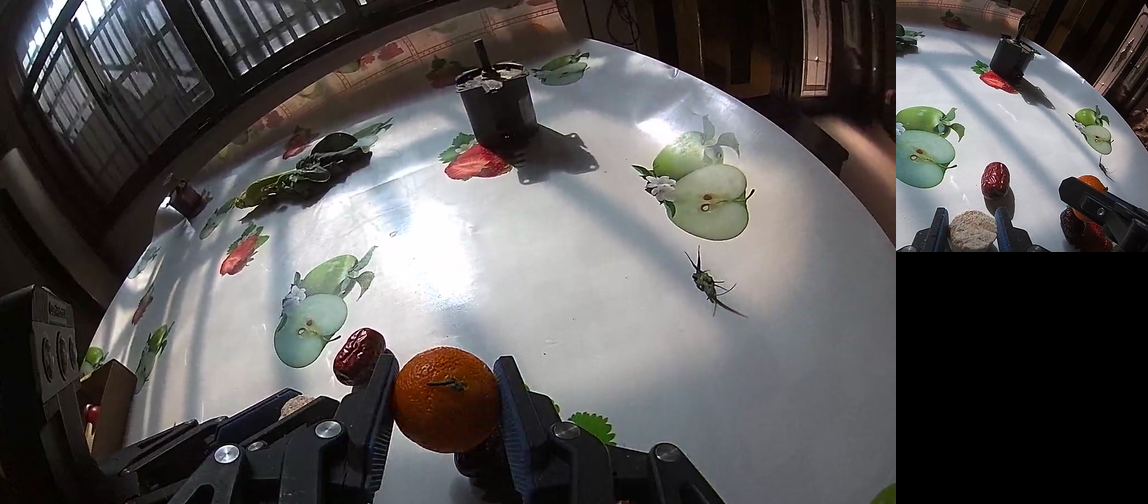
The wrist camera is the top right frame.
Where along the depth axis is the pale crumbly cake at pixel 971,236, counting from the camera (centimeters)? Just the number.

9.5

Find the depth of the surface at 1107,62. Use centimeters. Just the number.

228.9

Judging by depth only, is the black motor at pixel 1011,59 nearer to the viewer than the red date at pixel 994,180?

no

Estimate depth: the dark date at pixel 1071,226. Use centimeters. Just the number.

14.6

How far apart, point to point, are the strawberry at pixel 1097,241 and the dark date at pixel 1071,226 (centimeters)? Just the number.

4.6

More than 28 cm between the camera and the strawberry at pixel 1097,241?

no

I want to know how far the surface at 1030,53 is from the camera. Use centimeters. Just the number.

29.6

